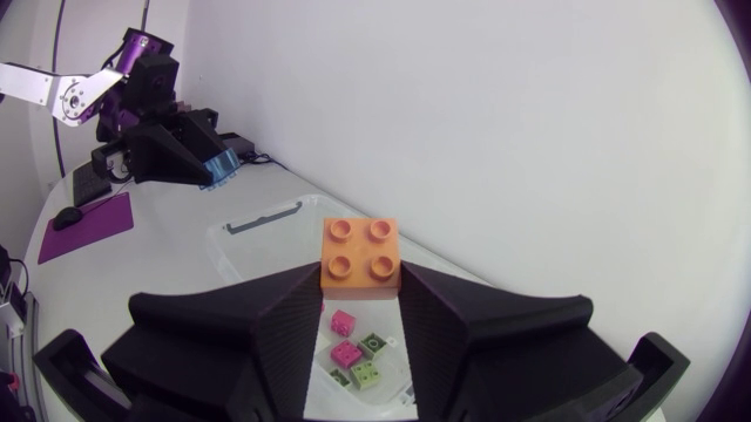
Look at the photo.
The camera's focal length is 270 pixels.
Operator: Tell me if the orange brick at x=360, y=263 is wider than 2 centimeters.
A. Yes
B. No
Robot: A
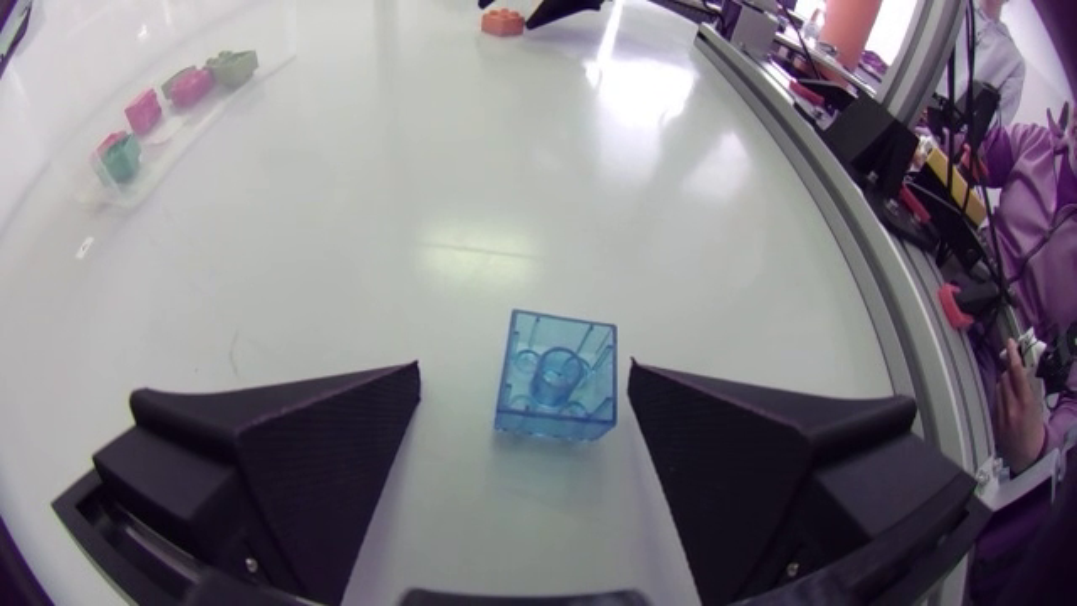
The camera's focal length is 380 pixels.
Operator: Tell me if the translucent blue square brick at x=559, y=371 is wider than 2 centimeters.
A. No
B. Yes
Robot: B
